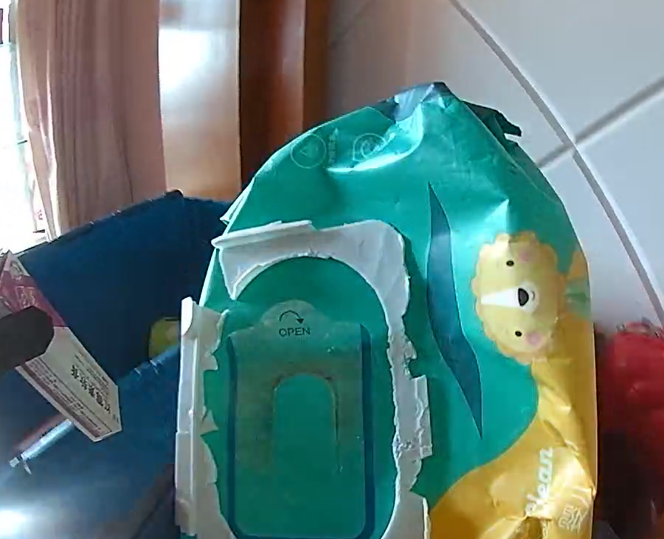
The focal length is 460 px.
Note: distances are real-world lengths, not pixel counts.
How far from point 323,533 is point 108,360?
68.2 centimetres

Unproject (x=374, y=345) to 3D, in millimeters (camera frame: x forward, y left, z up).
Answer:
(96, -9, -16)

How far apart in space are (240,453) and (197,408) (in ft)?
0.05

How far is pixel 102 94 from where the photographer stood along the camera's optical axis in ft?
4.43

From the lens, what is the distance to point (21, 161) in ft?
4.69

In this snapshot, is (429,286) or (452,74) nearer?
(429,286)

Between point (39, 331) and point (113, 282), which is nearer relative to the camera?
point (39, 331)

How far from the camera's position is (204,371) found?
0.10m

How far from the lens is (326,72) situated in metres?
0.78

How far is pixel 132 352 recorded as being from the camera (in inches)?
27.52

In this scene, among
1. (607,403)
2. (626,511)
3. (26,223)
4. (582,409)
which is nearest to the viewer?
(582,409)

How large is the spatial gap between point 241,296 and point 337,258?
2.4 cm

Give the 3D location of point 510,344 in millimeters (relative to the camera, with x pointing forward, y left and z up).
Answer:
(82, -35, -14)

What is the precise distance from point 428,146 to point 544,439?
0.07 m

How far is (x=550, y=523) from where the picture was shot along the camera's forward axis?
2.75 inches

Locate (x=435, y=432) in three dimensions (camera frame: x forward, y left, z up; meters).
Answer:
(0.086, -0.021, -0.033)

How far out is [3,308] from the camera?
0.13 meters

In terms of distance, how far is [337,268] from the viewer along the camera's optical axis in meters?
0.10

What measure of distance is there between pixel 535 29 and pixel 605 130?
7.03 inches

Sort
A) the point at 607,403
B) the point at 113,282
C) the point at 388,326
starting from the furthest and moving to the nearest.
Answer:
the point at 113,282 > the point at 607,403 > the point at 388,326

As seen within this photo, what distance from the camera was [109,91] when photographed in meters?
1.37

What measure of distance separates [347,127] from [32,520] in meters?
0.26

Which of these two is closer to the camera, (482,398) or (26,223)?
(482,398)
